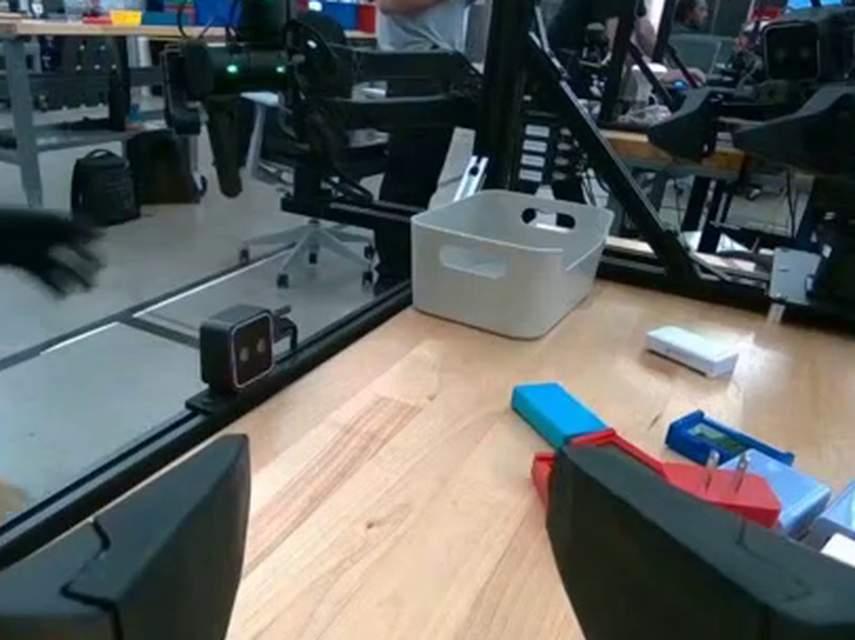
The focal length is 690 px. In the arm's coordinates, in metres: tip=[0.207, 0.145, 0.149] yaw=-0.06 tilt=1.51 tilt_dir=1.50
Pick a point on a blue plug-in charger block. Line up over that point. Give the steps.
Blue plug-in charger block: pixel (803, 495)
Going straight down, the gripper lands: below the picture
Error right in the picture ≈ 0.235 m
Error up in the picture ≈ 0.194 m
Picture right, in the arm's axes = (cos(yaw), sin(yaw)) = (cos(-0.06), sin(-0.06)) = (0.998, -0.060)
Picture up, in the arm's axes = (-sin(yaw), cos(yaw)) = (0.060, 0.998)
Move = error right × picture right + error up × picture up = 0.235 × (0.998, -0.060) + 0.194 × (0.060, 0.998) = (0.246, 0.180) m
Goal = tip + move = (0.207, 0.145) + (0.246, 0.180) = (0.453, 0.325) m
Length of the move = √(0.246² + 0.180²) = 0.305 m
Already lined up (within 0.02 m)? 0.305 ≥ 0.02, so no
